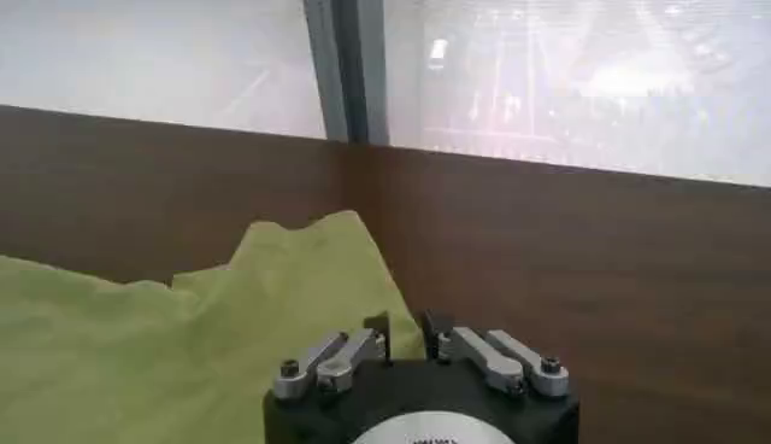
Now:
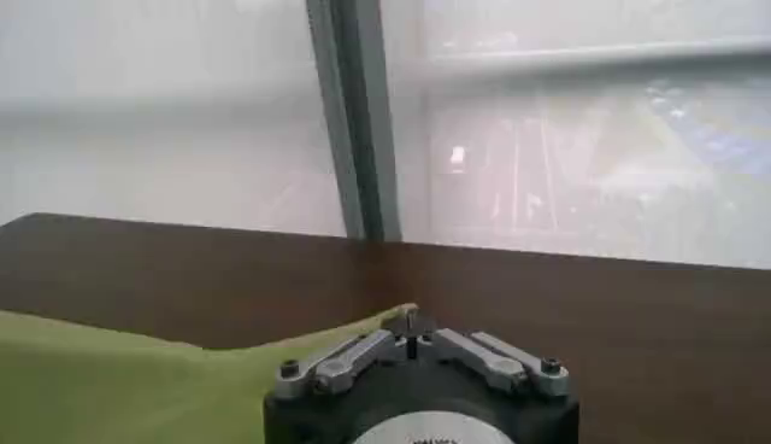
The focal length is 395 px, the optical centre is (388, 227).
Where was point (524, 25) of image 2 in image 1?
out of view
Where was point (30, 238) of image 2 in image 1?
out of view
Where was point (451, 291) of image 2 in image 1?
[457, 213]
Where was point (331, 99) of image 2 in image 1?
out of view
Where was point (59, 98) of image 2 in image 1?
out of view
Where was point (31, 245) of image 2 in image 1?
out of view
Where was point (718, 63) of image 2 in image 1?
out of view
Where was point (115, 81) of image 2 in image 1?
out of view
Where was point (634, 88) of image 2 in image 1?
out of view
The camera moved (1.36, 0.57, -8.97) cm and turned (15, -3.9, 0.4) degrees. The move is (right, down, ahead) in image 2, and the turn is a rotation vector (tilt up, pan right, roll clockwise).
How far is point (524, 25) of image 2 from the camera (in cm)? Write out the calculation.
In image 1: out of view, so can't triangulate
Estimated depth: about 48.3 cm
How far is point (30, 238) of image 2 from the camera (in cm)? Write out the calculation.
In image 1: out of view, so can't triangulate
Estimated depth: about 61.0 cm
